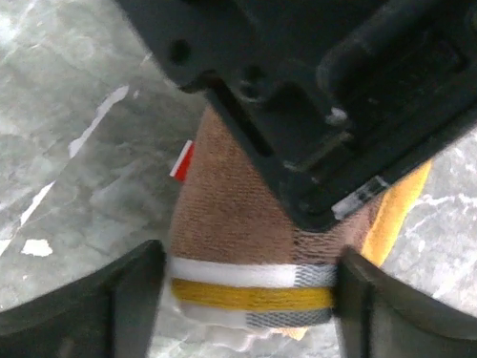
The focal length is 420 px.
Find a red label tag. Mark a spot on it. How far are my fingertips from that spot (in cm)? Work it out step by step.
Where the fingertips would meet: pixel (246, 251), depth ~ 14.9 cm
Red label tag: pixel (175, 173), depth ~ 15.6 cm
Forward = object depth - fingertip depth = 15.6 - 14.9 = 0.7 cm
Right of the fingertips ~ -2.7 cm
Down from the fingertips ~ -2.9 cm
Distance = sqrt(forward**2 + right**2 + down**2) = sqrt(0.7**2 + (-2.7)**2 + (-2.9)**2) = 4.0 cm
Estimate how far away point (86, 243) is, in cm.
14.8
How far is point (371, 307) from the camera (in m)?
0.093
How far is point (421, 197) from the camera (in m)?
0.210
